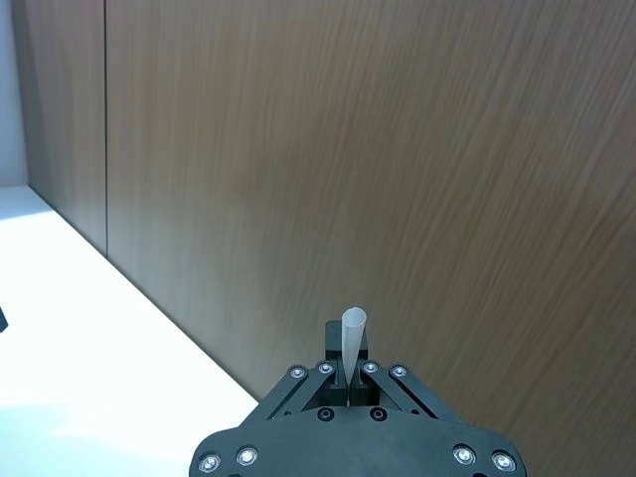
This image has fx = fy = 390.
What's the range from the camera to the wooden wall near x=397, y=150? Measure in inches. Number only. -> 12.1
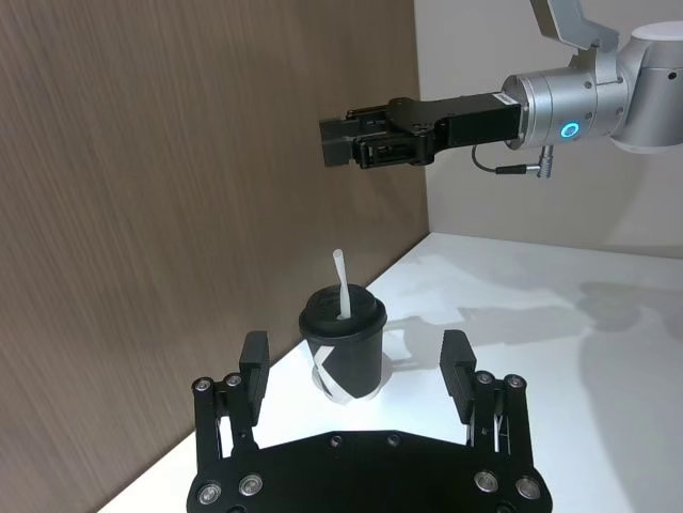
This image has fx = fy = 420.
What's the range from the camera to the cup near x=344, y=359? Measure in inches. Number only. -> 16.2
